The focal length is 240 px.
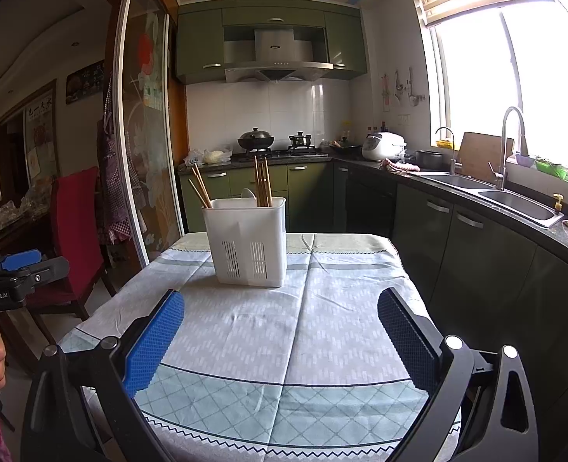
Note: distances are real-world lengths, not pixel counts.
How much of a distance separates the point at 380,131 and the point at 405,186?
1126mm

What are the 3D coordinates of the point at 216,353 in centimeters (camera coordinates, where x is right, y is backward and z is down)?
(-9.4, -29.5, 17.2)

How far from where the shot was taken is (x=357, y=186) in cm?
154.5

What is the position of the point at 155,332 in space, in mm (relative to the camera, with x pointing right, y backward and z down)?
(-52, -81, 42)

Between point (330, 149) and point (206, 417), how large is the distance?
232.4 cm

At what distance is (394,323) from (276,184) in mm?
1870

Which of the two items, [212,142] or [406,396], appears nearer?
[406,396]

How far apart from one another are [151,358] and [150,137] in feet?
4.858

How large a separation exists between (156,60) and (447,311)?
7.212ft

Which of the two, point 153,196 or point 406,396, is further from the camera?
point 153,196

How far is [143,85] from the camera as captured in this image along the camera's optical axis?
1000mm

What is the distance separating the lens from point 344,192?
179.1 centimetres

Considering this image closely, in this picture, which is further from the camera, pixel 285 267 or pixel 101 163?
pixel 101 163

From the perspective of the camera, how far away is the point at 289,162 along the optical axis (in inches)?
73.28

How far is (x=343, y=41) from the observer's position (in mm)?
1665

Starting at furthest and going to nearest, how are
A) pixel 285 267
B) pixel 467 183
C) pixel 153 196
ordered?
pixel 153 196, pixel 467 183, pixel 285 267

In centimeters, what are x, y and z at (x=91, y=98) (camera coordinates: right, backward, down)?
(-214.7, -170.6, -148.5)

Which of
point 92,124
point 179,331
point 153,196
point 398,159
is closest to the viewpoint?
point 179,331

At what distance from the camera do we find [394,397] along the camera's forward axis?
0.684 feet

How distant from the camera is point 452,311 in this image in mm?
784

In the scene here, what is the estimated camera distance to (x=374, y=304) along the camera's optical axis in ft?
1.228

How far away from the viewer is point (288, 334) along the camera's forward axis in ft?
1.078

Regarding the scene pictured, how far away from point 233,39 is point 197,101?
75.6 cm
